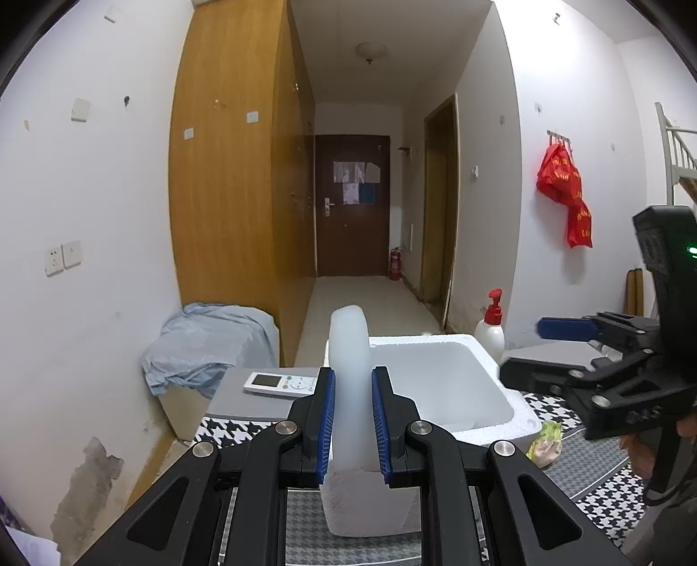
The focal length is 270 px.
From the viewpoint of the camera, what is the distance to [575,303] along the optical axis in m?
1.36

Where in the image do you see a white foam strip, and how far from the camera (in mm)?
(349,364), 122 mm

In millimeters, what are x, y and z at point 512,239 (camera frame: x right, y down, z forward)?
(897, -255, 1301)

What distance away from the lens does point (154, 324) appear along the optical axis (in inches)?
42.58

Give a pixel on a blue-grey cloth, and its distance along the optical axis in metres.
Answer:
(208, 342), 1.072 metres

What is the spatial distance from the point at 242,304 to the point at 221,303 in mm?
126

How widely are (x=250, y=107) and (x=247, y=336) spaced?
111.8 cm

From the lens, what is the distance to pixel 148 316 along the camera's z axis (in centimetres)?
103.3

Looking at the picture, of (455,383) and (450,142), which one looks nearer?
(455,383)

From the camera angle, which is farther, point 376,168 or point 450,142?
point 376,168

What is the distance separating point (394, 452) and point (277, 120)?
152.6 cm

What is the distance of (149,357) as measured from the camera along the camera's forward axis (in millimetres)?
930

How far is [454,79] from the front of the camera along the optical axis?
1672mm

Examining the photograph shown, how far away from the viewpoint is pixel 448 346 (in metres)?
0.30

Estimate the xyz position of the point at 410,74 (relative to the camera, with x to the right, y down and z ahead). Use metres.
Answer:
(0.657, -2.291, 2.289)

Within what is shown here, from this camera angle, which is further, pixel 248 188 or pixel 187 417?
pixel 248 188

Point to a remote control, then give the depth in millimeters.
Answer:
(281, 384), 451 millimeters

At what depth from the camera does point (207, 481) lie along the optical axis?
0.153 feet

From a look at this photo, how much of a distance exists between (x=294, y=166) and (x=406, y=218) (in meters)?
1.92

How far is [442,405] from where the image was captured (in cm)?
31.3
